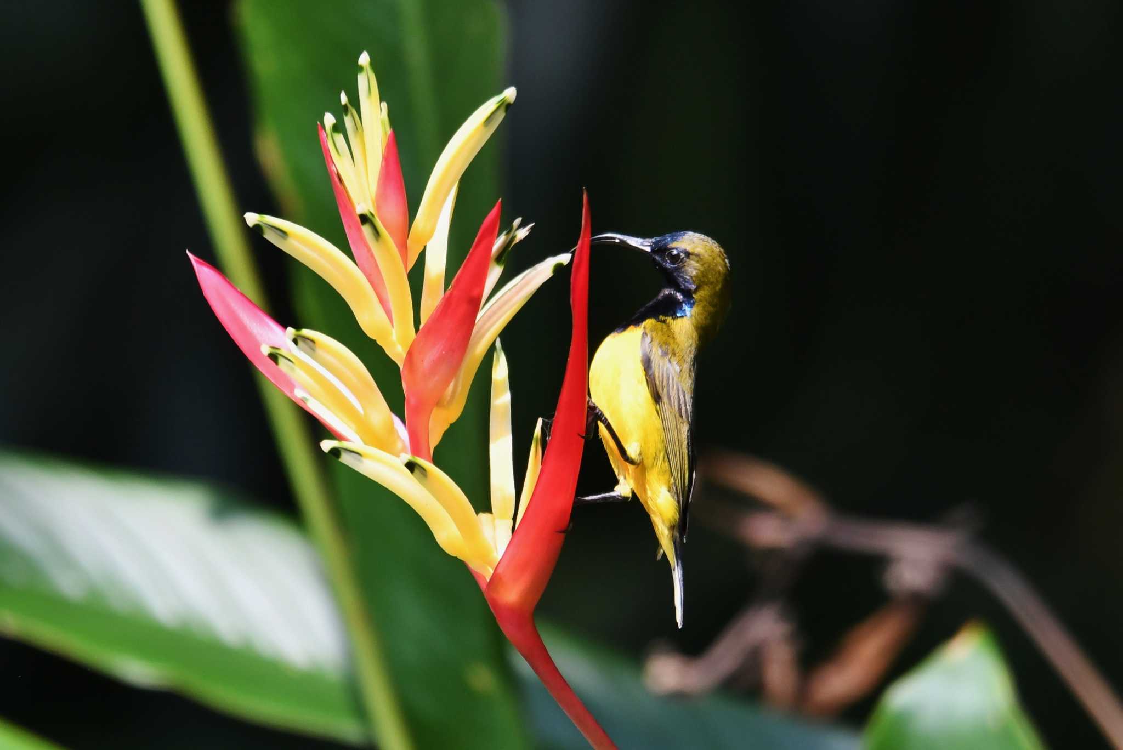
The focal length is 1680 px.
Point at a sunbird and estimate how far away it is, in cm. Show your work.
Location: (659, 386)
Edges: (676, 235), (680, 625)
Span in the image = sqrt((680 - 676)^2 + (625 - 235)^2) = 390 px
Real span ≈ 10.6 cm
Depth = focal length * real span / span in the image = 1680 * 10.6 / 390 = 45.7 cm
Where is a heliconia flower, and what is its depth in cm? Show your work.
Location: (401, 248)
Edges: (361, 56), (455, 420)
Span in the image = sqrt((455 - 361)^2 + (420 - 56)^2) = 376 px
Real span ≈ 8.8 cm
Depth = focal length * real span / span in the image = 1680 * 8.8 / 376 = 39.3 cm
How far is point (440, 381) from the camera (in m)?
0.387
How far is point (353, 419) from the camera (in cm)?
39.7
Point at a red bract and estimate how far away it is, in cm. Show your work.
Location: (557, 458)
Edges: (523, 603), (588, 195)
Span in the image = sqrt((588 - 523)^2 + (603 - 195)^2) = 413 px
Real span ≈ 9.3 cm
Depth = focal length * real span / span in the image = 1680 * 9.3 / 413 = 37.8 cm
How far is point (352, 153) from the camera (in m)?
0.400
